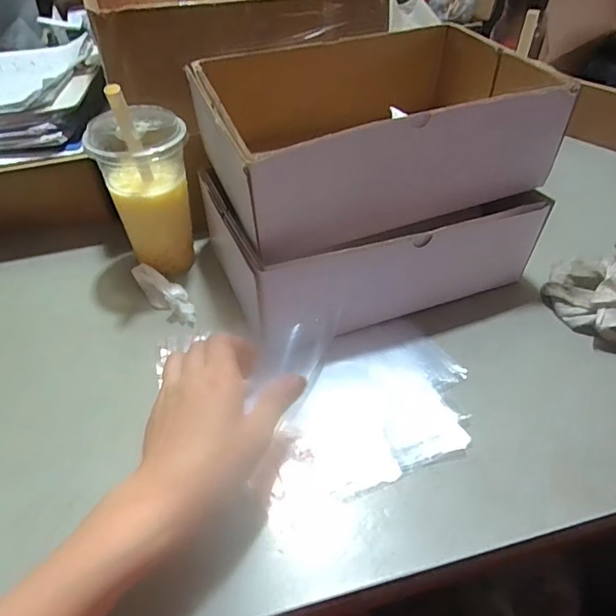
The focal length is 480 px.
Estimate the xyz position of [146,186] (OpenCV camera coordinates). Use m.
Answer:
(-0.157, -0.119, 0.466)

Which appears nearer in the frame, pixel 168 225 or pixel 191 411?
pixel 191 411

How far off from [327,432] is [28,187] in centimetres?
42.9

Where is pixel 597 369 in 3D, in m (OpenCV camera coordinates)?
(0.264, 0.056, 0.436)

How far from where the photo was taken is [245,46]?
0.494 meters

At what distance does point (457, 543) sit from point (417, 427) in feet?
0.302

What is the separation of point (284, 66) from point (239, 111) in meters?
0.065

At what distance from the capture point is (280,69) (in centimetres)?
48.5

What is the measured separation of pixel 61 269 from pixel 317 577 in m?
0.433

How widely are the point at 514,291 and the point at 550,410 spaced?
16.6 centimetres

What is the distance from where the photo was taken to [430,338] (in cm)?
47.2

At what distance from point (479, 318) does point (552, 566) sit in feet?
1.455

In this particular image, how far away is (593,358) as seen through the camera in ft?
1.475

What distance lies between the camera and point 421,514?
34.8 centimetres

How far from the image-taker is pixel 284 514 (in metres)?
0.345

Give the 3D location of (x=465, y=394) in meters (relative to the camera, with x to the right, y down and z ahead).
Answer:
(0.138, 0.076, 0.420)

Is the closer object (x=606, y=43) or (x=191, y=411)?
(x=191, y=411)

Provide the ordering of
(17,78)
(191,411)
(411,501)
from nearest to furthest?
(191,411)
(411,501)
(17,78)

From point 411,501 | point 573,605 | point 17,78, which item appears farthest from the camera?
point 573,605

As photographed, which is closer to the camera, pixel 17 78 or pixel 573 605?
pixel 17 78

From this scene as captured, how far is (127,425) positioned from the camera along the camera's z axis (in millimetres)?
393

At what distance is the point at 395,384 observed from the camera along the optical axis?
0.425 meters

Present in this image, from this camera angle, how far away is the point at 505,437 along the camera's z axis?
1.263ft
